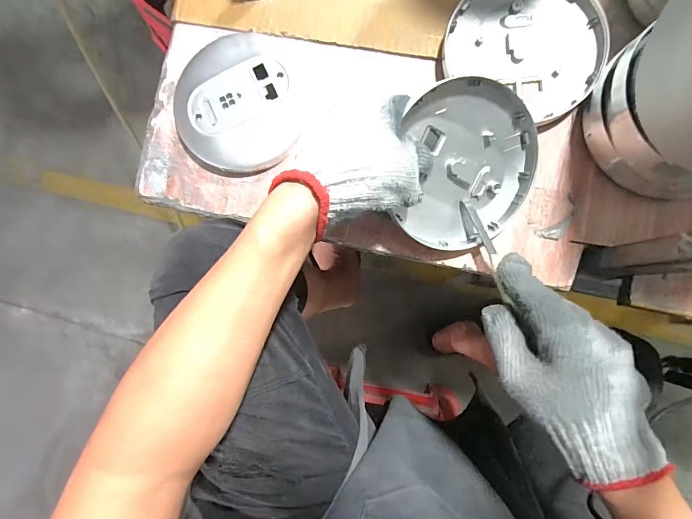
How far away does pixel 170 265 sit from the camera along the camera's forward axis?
29.8 centimetres

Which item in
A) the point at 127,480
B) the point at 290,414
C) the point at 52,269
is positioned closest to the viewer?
the point at 127,480

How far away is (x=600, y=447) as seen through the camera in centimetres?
26.1

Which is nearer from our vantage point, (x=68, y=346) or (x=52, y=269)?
(x=52, y=269)

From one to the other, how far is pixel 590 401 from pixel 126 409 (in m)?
0.305

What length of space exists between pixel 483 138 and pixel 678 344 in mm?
964

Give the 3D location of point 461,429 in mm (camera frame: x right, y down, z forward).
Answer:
(216, 319, 719)

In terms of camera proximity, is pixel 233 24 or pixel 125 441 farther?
pixel 233 24

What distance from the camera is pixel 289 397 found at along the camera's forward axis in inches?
12.98

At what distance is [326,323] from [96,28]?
102.7 cm

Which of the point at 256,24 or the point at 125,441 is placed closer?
the point at 125,441

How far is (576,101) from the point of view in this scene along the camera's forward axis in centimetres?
34.9

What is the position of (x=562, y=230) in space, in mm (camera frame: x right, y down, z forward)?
(195, -26, 352)

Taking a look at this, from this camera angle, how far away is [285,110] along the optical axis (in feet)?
1.184

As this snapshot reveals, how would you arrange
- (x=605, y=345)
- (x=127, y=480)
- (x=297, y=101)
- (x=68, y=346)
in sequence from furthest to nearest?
(x=68, y=346) → (x=297, y=101) → (x=605, y=345) → (x=127, y=480)

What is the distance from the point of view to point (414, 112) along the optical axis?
30.6 cm

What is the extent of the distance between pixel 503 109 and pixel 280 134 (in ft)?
0.651

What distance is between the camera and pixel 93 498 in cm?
21.7

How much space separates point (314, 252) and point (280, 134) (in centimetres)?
36.2

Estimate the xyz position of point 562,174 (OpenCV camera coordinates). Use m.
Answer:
(0.199, -0.078, 0.358)

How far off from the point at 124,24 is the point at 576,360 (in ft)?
4.556

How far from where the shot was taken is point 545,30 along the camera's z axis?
36.0 cm

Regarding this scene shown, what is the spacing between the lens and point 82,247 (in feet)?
3.482
